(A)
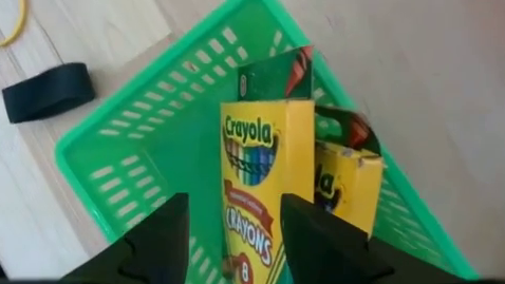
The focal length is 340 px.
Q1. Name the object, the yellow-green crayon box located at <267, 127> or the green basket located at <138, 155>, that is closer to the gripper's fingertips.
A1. the yellow-green crayon box

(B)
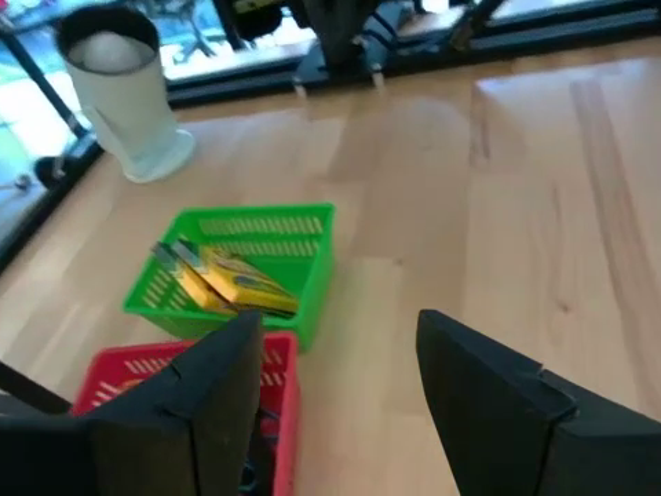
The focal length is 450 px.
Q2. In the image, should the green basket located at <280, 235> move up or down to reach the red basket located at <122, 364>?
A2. down

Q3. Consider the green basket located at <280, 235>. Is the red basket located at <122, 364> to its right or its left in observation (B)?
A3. left

